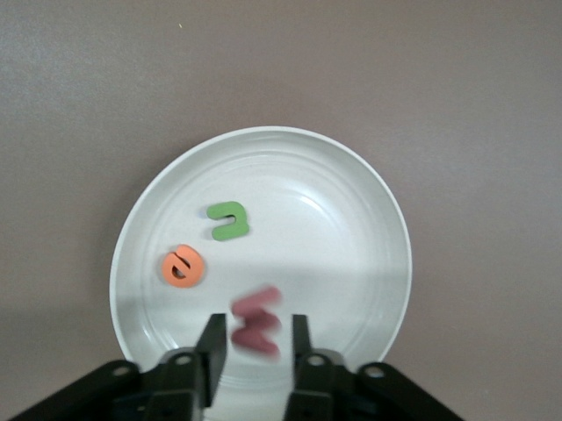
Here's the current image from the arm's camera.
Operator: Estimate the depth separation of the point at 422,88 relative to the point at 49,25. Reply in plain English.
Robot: Seen from the camera, the point at 422,88 lies further off than the point at 49,25 by about 7.0 centimeters.
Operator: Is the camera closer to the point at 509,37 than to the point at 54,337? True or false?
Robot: False.
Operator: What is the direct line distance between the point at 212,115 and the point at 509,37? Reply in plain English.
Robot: The distance separating the point at 212,115 and the point at 509,37 is roughly 26.0 centimeters.
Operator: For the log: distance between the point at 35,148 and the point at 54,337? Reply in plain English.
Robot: The segment joining the point at 35,148 and the point at 54,337 has a length of 11.5 centimeters.
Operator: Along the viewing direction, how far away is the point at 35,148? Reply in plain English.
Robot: Along the camera's viewing axis, the point at 35,148 is 19.7 centimeters out.
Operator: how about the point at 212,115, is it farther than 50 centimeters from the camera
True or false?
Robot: False.
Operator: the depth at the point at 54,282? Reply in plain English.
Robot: By my estimate, the point at 54,282 is 20.5 centimeters from the camera.
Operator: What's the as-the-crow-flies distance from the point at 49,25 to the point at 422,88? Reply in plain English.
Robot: The distance of the point at 49,25 from the point at 422,88 is about 25.5 centimeters.
